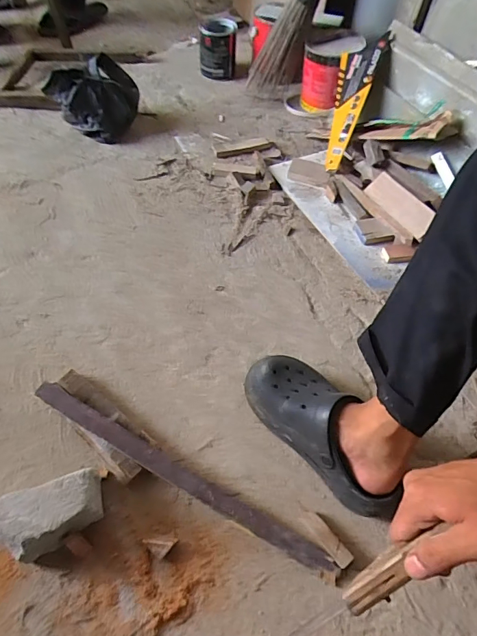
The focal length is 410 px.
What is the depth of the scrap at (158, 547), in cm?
55.7
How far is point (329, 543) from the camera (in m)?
0.559
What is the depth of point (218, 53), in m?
1.163
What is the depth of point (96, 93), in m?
0.946
